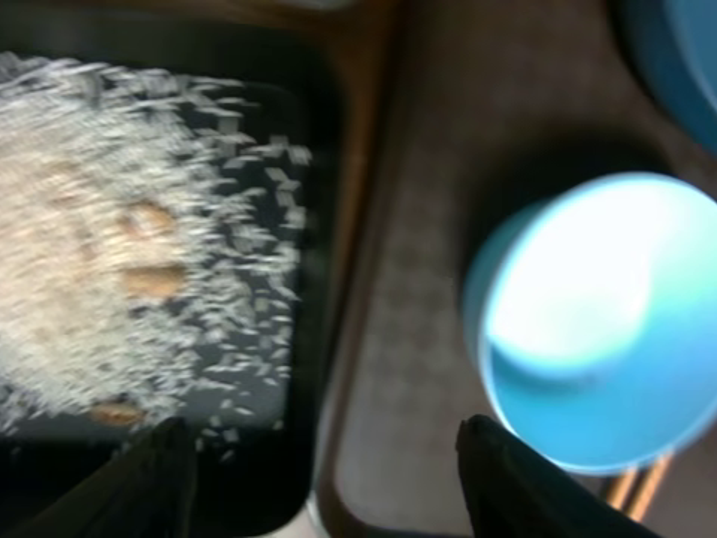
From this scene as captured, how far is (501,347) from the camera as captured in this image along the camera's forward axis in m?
0.23

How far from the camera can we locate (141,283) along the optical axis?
0.633 feet

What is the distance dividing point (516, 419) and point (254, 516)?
114 mm

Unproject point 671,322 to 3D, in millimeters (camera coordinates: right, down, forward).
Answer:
(143, 24, 232)

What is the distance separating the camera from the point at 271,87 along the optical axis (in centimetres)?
19.3

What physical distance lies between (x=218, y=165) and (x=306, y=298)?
0.07 m

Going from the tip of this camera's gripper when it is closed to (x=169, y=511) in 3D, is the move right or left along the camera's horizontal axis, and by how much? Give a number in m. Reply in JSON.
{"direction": "left", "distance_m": 0.026}

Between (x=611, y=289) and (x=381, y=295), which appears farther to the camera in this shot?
(x=611, y=289)

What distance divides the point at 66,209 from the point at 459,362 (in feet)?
0.60

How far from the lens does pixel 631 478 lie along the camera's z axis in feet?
0.88

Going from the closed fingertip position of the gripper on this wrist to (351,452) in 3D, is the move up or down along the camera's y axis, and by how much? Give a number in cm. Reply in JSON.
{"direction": "down", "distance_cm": 5.3}

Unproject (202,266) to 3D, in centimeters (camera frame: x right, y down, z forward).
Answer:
(-6.6, -0.1, 19.9)

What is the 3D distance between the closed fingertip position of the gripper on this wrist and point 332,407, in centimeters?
13.2

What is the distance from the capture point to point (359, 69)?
19.9 cm

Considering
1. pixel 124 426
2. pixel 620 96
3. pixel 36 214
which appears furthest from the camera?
pixel 620 96

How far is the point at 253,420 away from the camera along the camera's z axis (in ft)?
0.71

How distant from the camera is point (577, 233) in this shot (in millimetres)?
229

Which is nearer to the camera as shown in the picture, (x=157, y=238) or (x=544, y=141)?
(x=157, y=238)

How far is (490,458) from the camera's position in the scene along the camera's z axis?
0.248ft

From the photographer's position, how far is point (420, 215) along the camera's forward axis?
0.22 metres

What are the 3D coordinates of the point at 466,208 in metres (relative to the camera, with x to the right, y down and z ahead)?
(0.048, -0.027, 0.220)

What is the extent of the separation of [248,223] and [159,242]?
0.04 meters

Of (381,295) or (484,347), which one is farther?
(381,295)

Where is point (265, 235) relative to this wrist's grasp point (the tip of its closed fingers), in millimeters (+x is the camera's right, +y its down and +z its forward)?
(-32, -48, 109)

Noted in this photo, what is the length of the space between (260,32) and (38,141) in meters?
0.09

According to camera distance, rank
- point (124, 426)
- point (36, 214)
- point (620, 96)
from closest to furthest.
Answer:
point (36, 214), point (124, 426), point (620, 96)

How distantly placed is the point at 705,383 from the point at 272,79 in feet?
0.73
